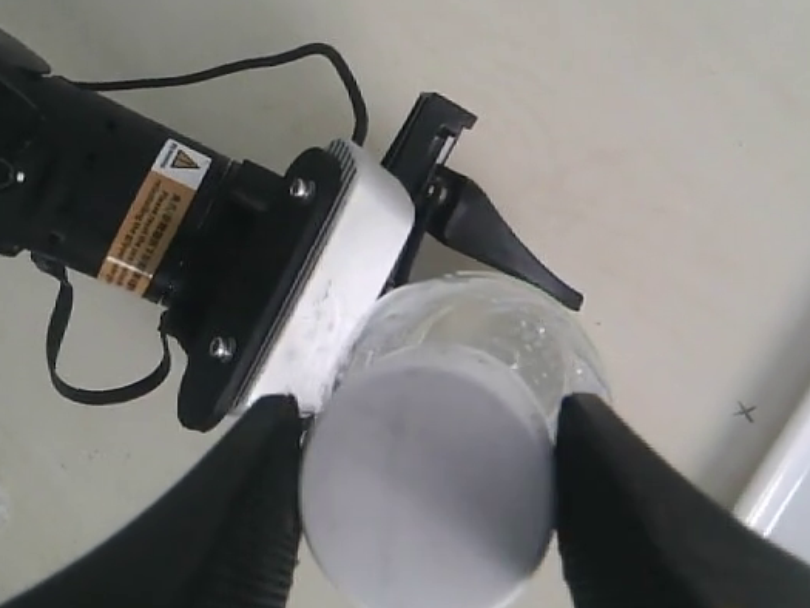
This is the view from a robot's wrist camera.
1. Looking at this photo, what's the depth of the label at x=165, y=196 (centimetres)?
Close to 24.5 centimetres.
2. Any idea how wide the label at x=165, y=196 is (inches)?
My estimate is 0.6 inches.
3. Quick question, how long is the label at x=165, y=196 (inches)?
Somewhere around 2.0 inches.
